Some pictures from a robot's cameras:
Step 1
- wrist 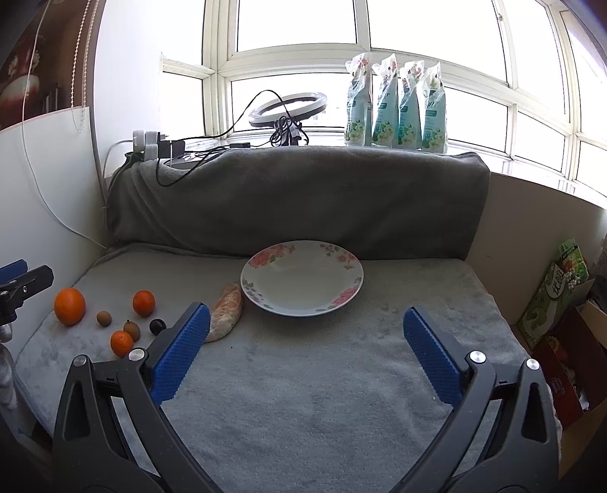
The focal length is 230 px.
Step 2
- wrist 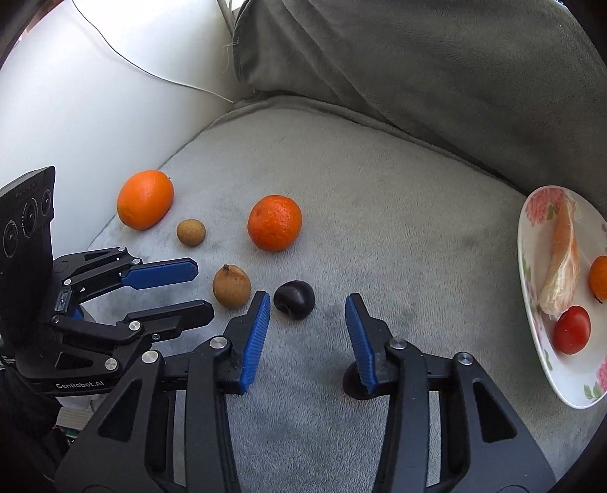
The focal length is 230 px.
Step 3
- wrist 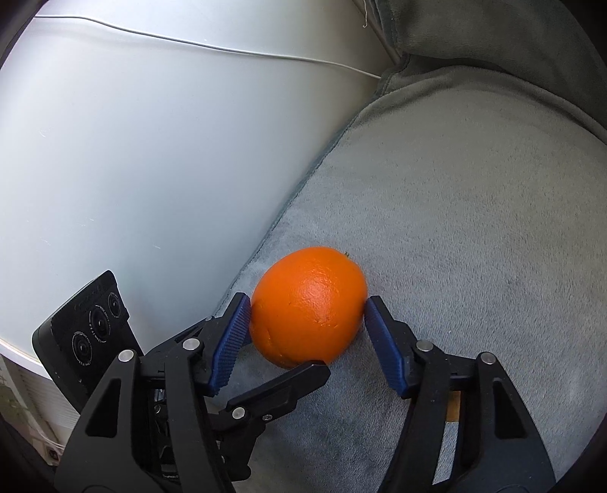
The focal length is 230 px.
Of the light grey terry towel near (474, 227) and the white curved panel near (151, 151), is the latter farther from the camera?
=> yep
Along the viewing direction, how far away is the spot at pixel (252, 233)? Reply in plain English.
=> The distance between the lens and the spot at pixel (252, 233) is 0.230 m.
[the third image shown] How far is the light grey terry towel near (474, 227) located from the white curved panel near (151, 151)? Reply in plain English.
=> The distance separating the light grey terry towel near (474, 227) and the white curved panel near (151, 151) is roughly 0.227 m.
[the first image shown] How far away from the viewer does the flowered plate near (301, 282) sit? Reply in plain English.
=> From where the picture was taken, the flowered plate near (301, 282) is about 0.354 m away.
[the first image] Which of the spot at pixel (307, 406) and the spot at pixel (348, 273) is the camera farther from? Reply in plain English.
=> Comparing the spot at pixel (307, 406) with the spot at pixel (348, 273), the object at greater depth is the spot at pixel (348, 273).
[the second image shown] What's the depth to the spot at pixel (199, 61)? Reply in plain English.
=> The range from the camera to the spot at pixel (199, 61) is 0.268 m.
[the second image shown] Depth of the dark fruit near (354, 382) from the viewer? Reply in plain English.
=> The dark fruit near (354, 382) lies at roughly 0.099 m from the camera.
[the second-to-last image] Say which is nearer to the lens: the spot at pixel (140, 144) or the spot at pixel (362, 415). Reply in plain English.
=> Of the spot at pixel (140, 144) and the spot at pixel (362, 415), the shallower in depth is the spot at pixel (362, 415).
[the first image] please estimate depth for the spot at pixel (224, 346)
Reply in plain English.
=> The distance between the camera and the spot at pixel (224, 346) comes out to 0.252 m.
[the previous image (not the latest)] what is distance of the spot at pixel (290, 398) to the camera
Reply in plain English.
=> The z-distance from the camera to the spot at pixel (290, 398) is 0.112 m.
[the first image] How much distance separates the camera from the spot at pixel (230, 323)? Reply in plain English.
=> The estimated depth of the spot at pixel (230, 323) from the camera is 0.272 m.
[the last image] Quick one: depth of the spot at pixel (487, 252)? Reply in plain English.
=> The camera depth at the spot at pixel (487, 252) is 0.101 m.
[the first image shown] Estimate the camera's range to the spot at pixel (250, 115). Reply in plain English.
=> The distance between the camera and the spot at pixel (250, 115) comes out to 0.636 m.
